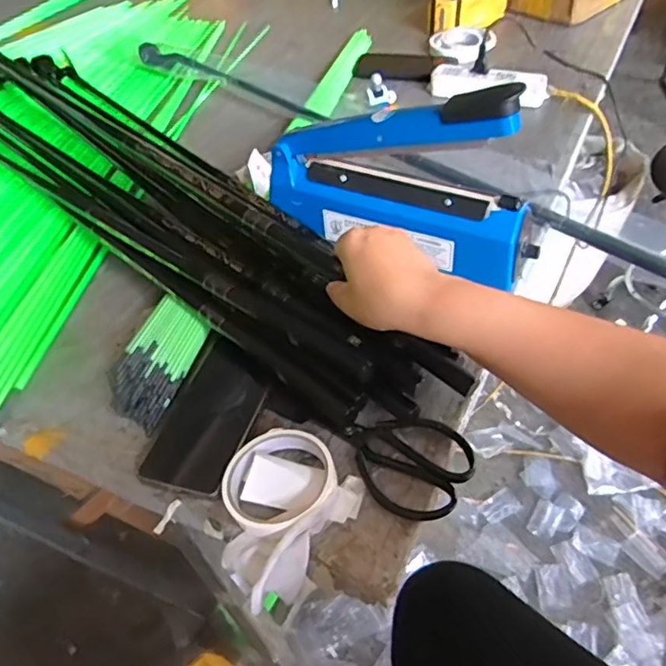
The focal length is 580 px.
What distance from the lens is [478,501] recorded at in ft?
3.98

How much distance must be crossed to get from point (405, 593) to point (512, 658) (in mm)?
140

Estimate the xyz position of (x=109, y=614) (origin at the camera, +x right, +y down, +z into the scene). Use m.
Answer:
(-0.442, 0.566, 1.153)

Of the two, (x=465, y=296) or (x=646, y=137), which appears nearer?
(x=465, y=296)

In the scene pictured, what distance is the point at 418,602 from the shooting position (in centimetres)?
66.4

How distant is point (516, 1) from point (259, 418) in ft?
3.10

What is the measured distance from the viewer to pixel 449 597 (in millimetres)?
658

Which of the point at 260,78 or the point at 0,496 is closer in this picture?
the point at 260,78

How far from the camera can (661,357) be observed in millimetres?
333

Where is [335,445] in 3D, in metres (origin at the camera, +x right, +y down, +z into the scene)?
(0.004, 0.098, 0.492)

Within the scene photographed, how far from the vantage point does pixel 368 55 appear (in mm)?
1018

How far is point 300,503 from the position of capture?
0.45m

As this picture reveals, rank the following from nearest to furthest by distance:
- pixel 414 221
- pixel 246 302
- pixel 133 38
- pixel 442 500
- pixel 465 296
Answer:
pixel 465 296
pixel 442 500
pixel 246 302
pixel 414 221
pixel 133 38

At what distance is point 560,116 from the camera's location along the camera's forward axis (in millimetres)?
811

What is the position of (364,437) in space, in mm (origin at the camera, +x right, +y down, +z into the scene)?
(29, 90, 486)

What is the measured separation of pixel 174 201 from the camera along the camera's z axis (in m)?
0.69

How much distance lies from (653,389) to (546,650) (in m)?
0.39

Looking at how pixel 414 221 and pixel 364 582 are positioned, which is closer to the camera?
pixel 364 582

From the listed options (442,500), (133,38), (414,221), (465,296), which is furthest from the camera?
(133,38)

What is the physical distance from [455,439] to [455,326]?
0.427 ft

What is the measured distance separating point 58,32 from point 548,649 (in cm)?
120.4

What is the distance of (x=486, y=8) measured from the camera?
0.97m

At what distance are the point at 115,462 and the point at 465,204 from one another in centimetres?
40.1
